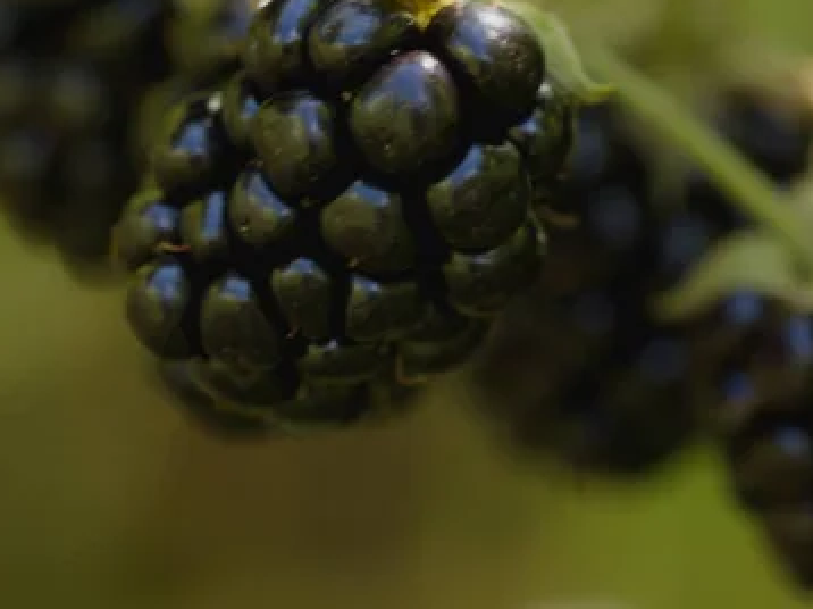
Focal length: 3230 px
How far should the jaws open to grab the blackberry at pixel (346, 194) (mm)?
18 millimeters.
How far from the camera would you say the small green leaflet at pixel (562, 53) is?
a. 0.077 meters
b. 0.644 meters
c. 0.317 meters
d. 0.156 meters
d
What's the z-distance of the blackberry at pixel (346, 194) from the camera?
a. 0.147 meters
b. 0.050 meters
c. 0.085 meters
a
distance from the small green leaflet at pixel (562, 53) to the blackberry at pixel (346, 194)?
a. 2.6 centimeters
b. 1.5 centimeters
b
